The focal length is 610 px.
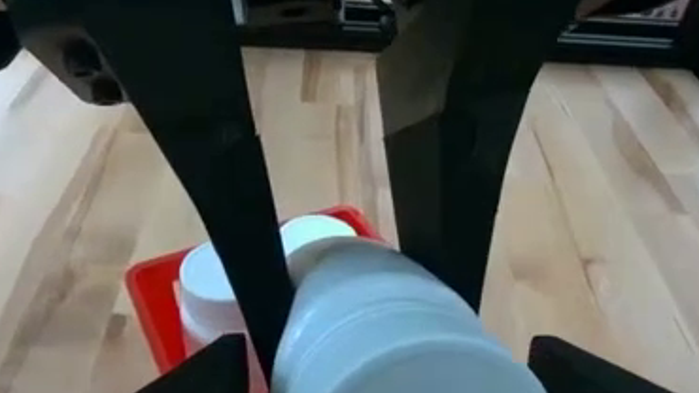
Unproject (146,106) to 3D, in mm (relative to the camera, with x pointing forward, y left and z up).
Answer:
(96, 32, 14)

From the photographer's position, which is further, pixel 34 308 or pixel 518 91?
pixel 34 308

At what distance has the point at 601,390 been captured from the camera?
0.081 meters

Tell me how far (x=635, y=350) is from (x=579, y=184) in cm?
15.3

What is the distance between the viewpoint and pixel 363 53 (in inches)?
23.24

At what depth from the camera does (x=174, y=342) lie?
0.789 feet

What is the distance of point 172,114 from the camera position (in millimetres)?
98

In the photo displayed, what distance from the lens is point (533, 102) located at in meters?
0.542

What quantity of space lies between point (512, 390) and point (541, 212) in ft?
1.180

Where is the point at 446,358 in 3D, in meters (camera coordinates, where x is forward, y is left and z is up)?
(0.075, -0.012, -0.020)

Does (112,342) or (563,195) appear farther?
(563,195)

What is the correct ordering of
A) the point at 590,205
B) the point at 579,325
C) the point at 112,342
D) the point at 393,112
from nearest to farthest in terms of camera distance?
the point at 393,112 < the point at 112,342 < the point at 579,325 < the point at 590,205

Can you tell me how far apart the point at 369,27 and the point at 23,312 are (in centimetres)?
39.6

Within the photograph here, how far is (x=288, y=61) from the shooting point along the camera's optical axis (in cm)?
56.8

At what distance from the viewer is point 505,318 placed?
1.111 ft

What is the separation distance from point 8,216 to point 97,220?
5.4 cm

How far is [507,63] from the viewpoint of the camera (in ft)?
0.363

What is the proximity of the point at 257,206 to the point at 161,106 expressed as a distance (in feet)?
0.076

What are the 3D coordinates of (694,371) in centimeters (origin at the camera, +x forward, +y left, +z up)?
(32.0, -18.4, -9.3)

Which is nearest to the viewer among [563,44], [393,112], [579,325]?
[393,112]

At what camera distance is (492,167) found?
0.117m

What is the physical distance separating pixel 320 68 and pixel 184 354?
1.197 feet

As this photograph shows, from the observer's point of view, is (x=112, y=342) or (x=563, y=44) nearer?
(x=112, y=342)
